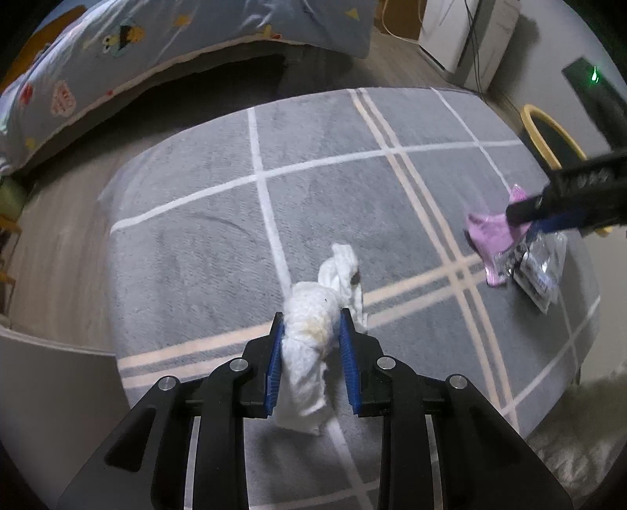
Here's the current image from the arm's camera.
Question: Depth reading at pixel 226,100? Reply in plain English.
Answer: Approximately 58.2 centimeters.

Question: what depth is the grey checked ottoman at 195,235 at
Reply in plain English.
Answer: I'd say 16.6 centimeters.

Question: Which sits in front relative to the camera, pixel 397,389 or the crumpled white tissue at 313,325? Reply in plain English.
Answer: Going with pixel 397,389.

